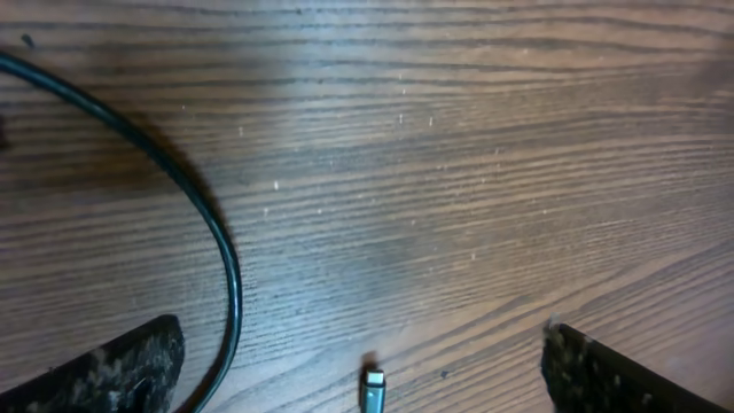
Along the gripper's pointing direction, would the plug at (373, 389) lie beyond a 10 cm advance?
(A) Yes
(B) No
Answer: B
In the gripper's own frame, what is the left/right and up/down move toward the plug at (373, 389)?
(A) 0.3 cm right and 8.3 cm down
(B) 0.3 cm right and 8.3 cm up
Answer: A
